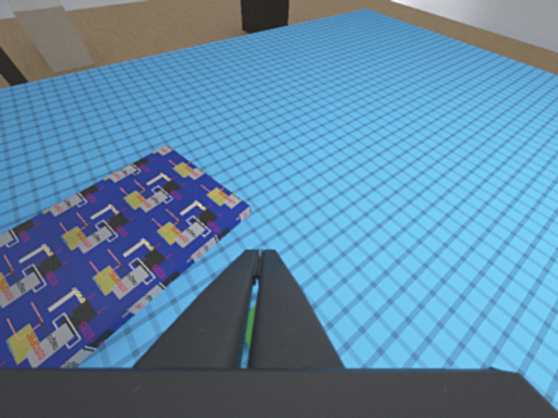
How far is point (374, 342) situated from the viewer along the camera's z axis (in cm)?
21.4

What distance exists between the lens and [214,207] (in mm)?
278

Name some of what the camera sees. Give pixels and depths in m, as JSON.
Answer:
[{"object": "book", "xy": [106, 256], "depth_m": 0.236}]

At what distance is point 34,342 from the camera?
0.626 ft

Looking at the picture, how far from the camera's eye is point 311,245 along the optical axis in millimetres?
269

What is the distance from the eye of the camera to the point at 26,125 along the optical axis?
1.230ft

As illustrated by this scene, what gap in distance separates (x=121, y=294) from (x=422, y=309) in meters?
0.29

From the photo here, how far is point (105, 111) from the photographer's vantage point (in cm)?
40.6

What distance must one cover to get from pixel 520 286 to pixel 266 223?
28.1 centimetres

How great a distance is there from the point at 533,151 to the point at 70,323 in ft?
2.15

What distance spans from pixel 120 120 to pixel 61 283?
28.6cm

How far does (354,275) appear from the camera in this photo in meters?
0.25

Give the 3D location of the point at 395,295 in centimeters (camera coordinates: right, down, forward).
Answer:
(11.8, 8.8, 23.9)

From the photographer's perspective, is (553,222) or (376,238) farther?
(553,222)

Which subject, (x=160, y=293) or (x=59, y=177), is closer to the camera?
(x=160, y=293)

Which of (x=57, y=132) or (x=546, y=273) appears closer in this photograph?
(x=546, y=273)

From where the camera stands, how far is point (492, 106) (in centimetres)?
47.0

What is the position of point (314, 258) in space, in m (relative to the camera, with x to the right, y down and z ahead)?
(0.039, 0.055, 0.260)
